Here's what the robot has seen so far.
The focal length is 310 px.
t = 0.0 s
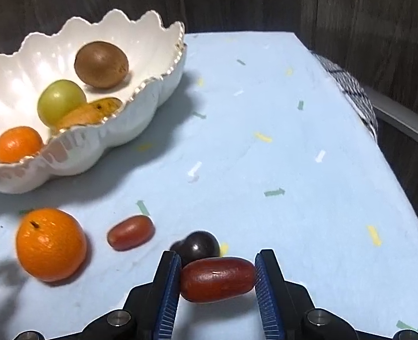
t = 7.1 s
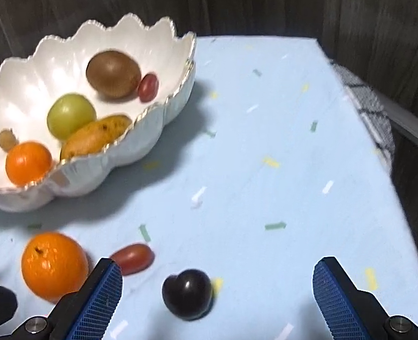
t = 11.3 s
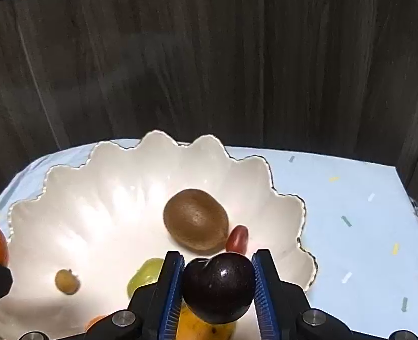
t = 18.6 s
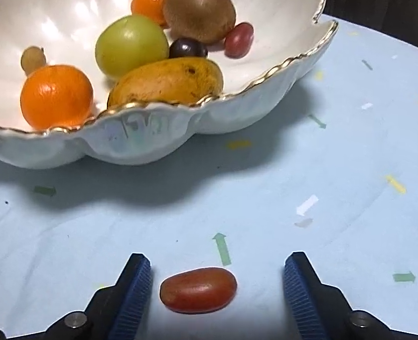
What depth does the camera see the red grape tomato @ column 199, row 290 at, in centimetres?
11.1
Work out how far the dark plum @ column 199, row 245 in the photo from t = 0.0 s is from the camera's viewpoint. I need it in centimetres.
15.4
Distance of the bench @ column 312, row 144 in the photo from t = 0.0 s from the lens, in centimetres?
23.4
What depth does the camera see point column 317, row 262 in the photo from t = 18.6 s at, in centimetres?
13.0
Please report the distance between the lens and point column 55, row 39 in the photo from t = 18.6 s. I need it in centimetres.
24.8
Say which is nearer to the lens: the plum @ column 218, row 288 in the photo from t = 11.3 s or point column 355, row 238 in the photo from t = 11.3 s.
plum @ column 218, row 288 in the photo from t = 11.3 s
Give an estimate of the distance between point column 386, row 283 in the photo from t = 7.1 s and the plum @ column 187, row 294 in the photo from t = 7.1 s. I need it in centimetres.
11.8
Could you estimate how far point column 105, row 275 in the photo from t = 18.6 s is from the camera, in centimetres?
12.5
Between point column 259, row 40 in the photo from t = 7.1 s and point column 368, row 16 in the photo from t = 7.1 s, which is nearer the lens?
point column 368, row 16 in the photo from t = 7.1 s
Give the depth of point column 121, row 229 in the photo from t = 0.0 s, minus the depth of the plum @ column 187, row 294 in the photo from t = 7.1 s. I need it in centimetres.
2.9
